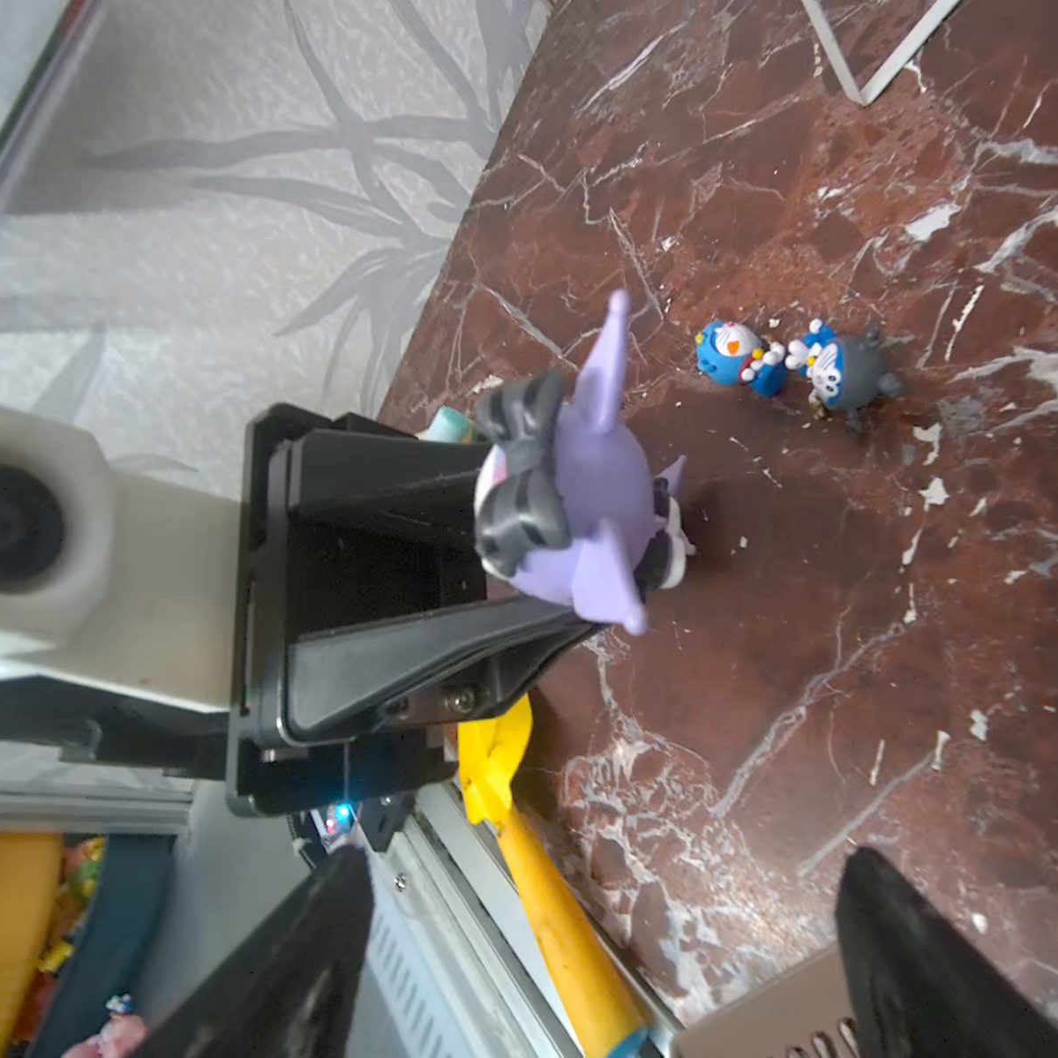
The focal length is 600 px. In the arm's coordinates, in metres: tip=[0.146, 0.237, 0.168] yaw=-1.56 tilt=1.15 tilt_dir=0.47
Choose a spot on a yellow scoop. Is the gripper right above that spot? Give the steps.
Yellow scoop: at (596, 1001)
Spot straight below the gripper: (929, 868)
Error right in the image ≈ -0.128 m
Error up in the image ≈ -0.043 m
Image right, in the arm's axes = (cos(yaw), sin(yaw)) = (cos(-1.56), sin(-1.56)) = (0.011, -1.000)
Image up, in the arm's axes = (-sin(yaw), cos(yaw)) = (1.000, 0.011)
Move = error right × image right + error up × image up = -0.128 × (0.011, -1.000) + (-0.043) × (1.000, 0.011) = (-0.044, 0.128) m
Target = tip + move = (0.146, 0.237) + (-0.044, 0.128) = (0.102, 0.365) m
Length of the move = √((-0.044)² + 0.128²) = 0.135 m
Lined up (within 0.02 m)? 0.135 ≥ 0.02, so no
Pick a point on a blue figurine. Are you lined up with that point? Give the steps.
Blue figurine: at (732, 354)
Spot straight below the gripper: (929, 868)
Error right in the image ≈ -0.030 m
Error up in the image ≈ 0.211 m
Image right, in the arm's axes = (cos(yaw), sin(yaw)) = (cos(-1.56), sin(-1.56)) = (0.011, -1.000)
Image up, in the arm's axes = (-sin(yaw), cos(yaw)) = (1.000, 0.011)
Move = error right × image right + error up × image up = -0.030 × (0.011, -1.000) + 0.211 × (1.000, 0.011) = (0.211, 0.032) m
Target = tip + move = (0.146, 0.237) + (0.211, 0.032) = (0.357, 0.269) m
Length of the move = √(0.211² + 0.032²) = 0.213 m
Lined up (within 0.02 m)? 0.213 ≥ 0.02, so no
